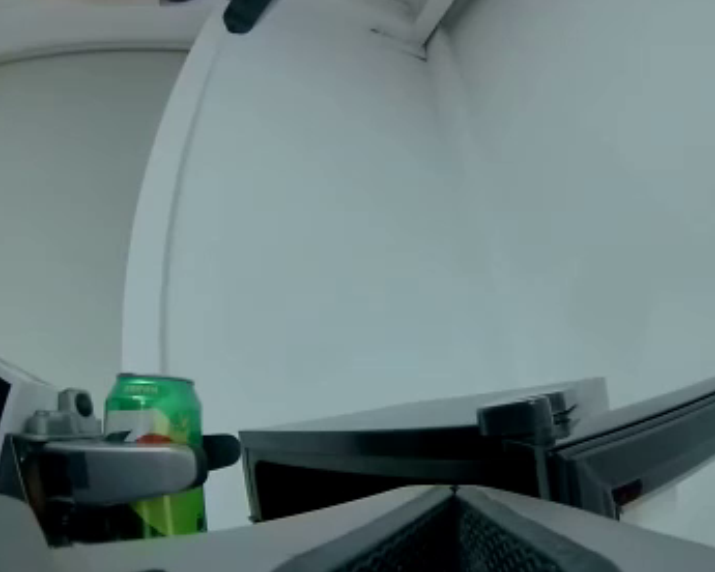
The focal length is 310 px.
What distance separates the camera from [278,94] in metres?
1.08

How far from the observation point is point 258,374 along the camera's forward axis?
0.77 m

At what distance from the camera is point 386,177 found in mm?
1101

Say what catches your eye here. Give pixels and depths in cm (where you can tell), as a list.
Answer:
- open door (699, 425): 8.5 cm
- can (158, 403)

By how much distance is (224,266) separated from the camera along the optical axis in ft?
2.75

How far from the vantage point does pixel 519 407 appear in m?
0.12

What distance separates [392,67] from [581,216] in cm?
113.3

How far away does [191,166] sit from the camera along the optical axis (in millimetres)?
900

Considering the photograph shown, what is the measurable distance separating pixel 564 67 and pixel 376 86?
75.1cm

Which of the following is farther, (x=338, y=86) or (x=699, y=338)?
(x=338, y=86)

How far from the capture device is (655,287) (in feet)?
1.62

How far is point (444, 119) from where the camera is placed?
4.221 feet

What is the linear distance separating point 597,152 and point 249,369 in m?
1.05

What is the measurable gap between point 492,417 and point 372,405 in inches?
28.69

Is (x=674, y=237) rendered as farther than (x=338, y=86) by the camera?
No

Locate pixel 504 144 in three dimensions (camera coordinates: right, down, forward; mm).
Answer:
(479, -516, 986)

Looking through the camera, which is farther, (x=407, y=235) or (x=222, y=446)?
(x=407, y=235)

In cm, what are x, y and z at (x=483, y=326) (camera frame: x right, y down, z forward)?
(42.7, 13.3, 100.3)
